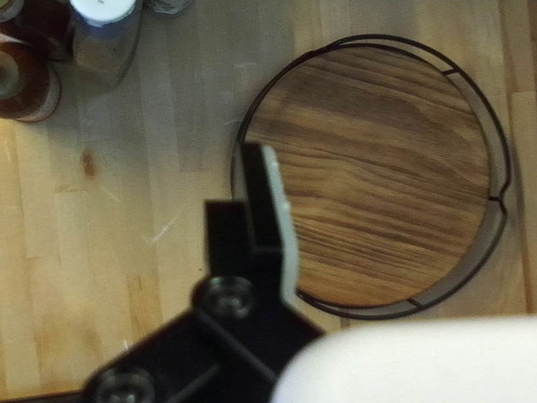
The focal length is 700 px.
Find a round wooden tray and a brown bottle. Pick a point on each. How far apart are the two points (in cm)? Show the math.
Round wooden tray: at (368, 123), depth: about 60.8 cm
Brown bottle: at (16, 89), depth: about 46.7 cm
Difference across the image: about 27.4 cm
Depth difference = 60.8 - 46.7 = 14.1 cm
Straight-line distance = sqrt(difference across the image^2 + depth difference^2) = sqrt(27.4^2 + 14.1^2) = 30.8 cm
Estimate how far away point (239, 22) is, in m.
0.625
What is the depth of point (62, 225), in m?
0.613
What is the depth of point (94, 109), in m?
0.615
